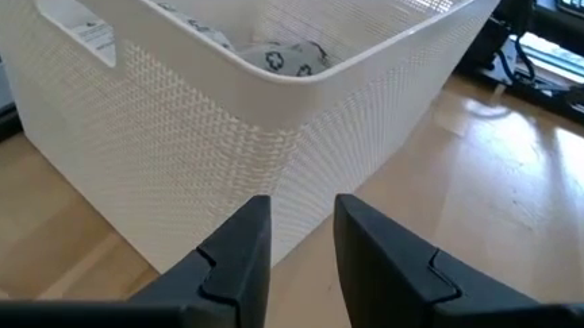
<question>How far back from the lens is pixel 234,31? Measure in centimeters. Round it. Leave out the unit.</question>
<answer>55</answer>
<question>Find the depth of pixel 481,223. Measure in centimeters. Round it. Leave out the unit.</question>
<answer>47</answer>
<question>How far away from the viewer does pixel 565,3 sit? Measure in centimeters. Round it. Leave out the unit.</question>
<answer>90</answer>
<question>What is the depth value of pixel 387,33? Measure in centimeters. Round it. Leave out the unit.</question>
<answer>48</answer>
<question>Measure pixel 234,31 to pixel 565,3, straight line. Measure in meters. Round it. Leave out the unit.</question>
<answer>0.73</answer>
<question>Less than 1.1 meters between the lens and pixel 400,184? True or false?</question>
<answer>True</answer>
